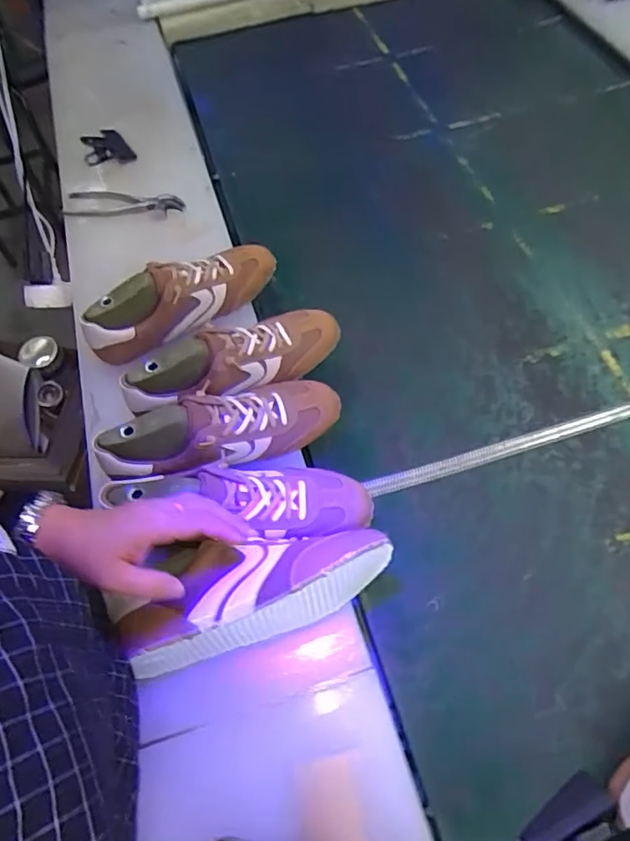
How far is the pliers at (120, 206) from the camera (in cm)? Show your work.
Edges: (63, 210), (184, 210)
True size parallel to the image plane: about 19.6 cm
Size in the image = 184 - 63 = 121 px
Focal length: about 550 px
Depth = focal length * true size / size in the image = 550 * 19.6 / 121 = 89.1 cm
